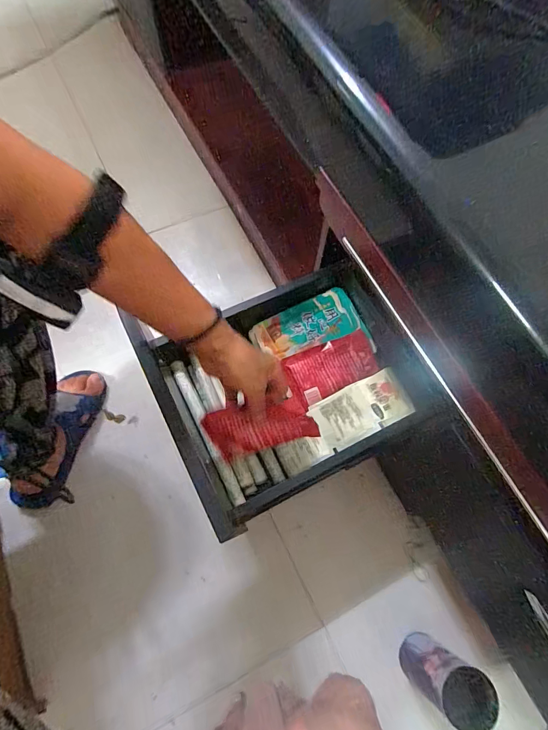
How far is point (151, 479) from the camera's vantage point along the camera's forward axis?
62.9cm

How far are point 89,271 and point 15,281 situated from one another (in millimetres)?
55

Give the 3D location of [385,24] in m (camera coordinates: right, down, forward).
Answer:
(0.125, -0.373, 0.440)

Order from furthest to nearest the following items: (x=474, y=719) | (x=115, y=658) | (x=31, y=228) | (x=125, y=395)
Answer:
(x=125, y=395), (x=115, y=658), (x=474, y=719), (x=31, y=228)

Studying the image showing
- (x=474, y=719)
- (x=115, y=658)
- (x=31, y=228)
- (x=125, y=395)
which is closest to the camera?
(x=31, y=228)

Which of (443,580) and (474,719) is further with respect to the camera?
(443,580)

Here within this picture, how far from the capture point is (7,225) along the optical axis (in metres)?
0.250

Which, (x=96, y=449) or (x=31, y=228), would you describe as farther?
(x=96, y=449)

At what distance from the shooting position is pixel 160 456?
2.102 ft

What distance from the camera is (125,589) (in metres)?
0.571

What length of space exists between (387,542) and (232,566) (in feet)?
0.858

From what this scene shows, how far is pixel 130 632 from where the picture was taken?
544 mm

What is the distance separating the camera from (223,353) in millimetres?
368

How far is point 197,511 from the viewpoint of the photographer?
61.3 centimetres

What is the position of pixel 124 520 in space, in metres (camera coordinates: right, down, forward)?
(-0.248, 0.265, 0.610)

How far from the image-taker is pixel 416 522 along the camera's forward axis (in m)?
0.607

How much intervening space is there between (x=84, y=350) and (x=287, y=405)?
1.491 feet

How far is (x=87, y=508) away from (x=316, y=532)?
0.382 meters

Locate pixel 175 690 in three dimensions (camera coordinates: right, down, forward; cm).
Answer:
(-14.6, 48.7, 51.6)

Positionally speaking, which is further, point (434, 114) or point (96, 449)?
point (96, 449)

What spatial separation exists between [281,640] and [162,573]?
0.215 metres

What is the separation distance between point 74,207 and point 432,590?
68.7cm

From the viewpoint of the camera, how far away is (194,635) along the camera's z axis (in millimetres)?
545
